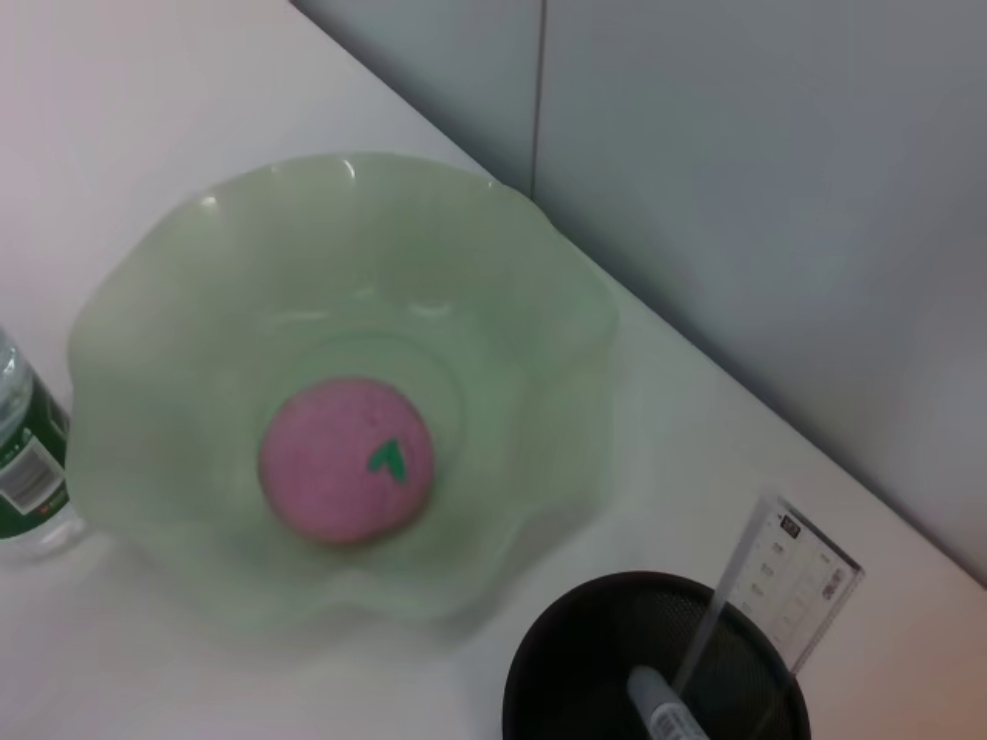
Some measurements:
Input: Fingers open to 40 cm. Is the pale green wavy-edged fruit plate at column 409, row 273 narrow enough for them?
A) Yes B) No
Output: A
Input: Using the pale green wavy-edged fruit plate at column 409, row 273 as the anchor, say whether the bottle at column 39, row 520 is right or left of it in the image.
A) left B) right
Output: A
Input: Going by the picture alone, is the pale green wavy-edged fruit plate at column 409, row 273 up or down from the bottle? Choose one.
A) down B) up
Output: B
